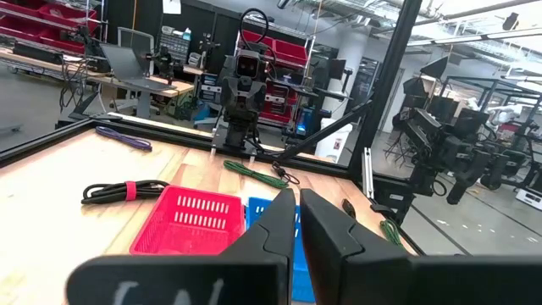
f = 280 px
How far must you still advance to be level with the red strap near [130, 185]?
289 mm
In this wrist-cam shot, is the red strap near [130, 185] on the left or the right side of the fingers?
Left
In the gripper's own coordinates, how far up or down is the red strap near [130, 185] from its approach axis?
135 mm down
